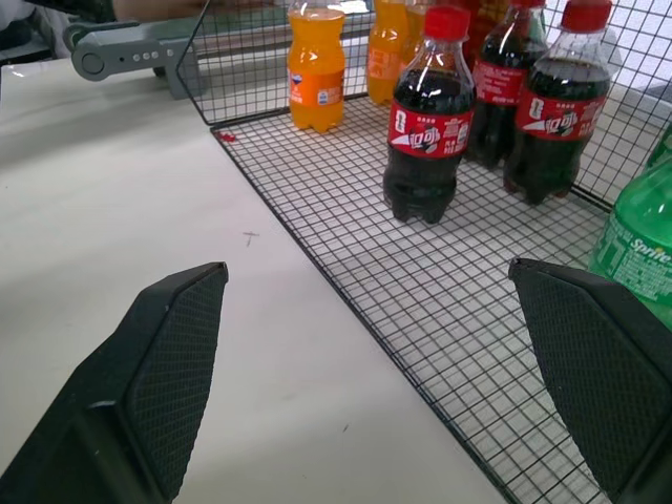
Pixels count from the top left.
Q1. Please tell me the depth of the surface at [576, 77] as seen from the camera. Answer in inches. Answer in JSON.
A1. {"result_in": 11.9}

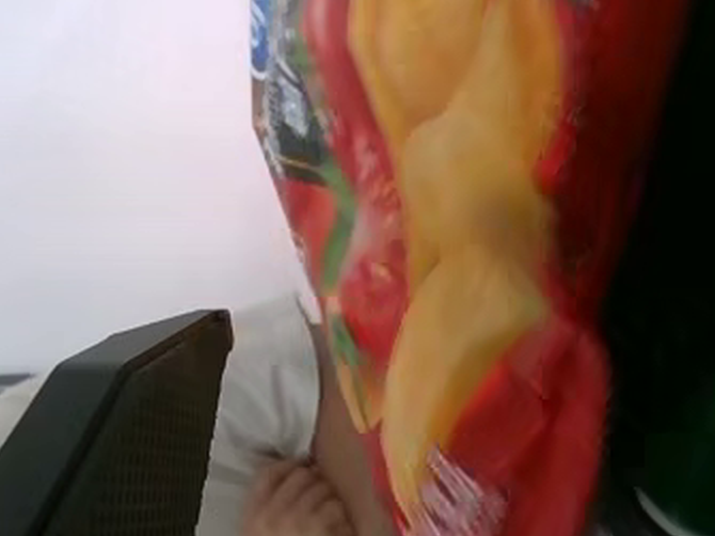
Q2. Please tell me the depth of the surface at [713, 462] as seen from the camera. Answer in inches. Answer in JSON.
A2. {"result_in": 4.0}

